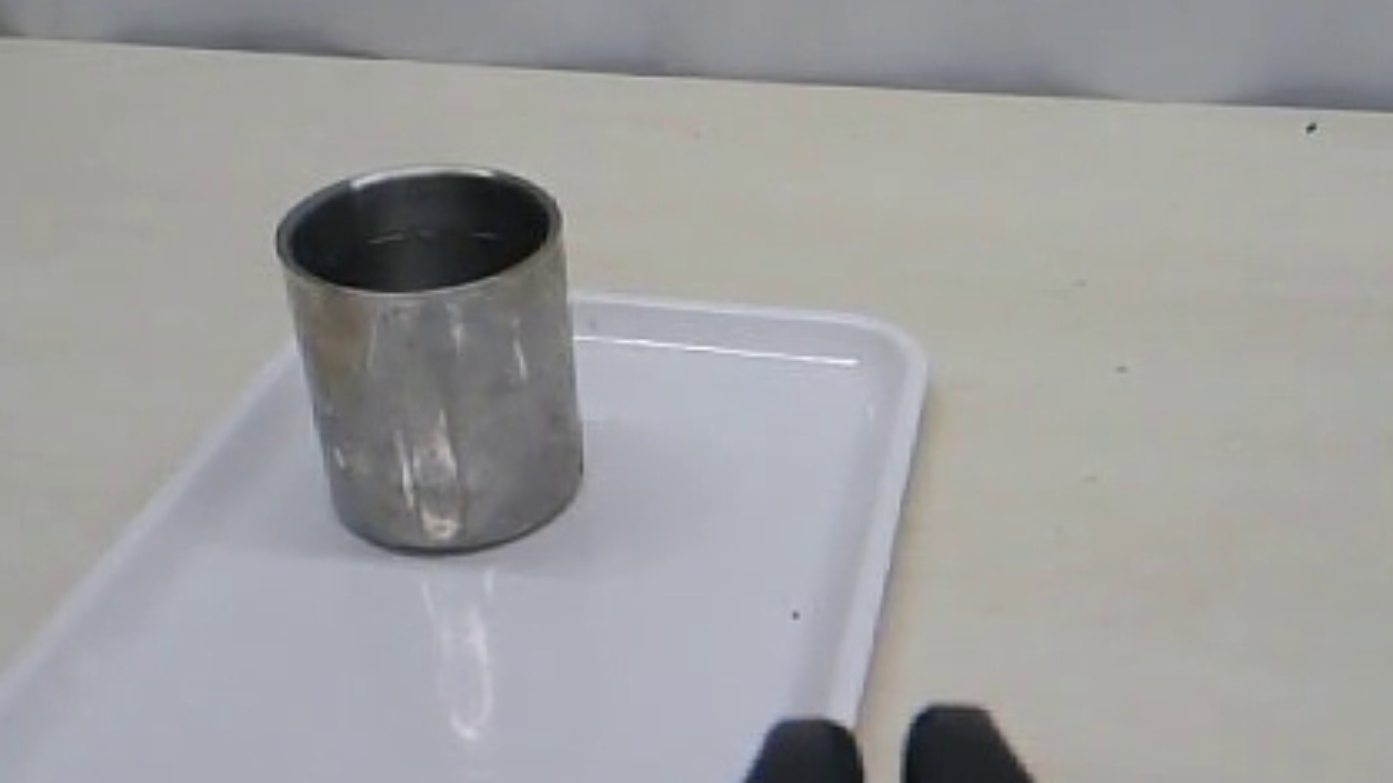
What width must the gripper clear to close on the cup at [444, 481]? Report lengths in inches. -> 3 in
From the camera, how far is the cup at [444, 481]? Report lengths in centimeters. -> 42 cm
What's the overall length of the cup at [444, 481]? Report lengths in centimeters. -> 11 cm
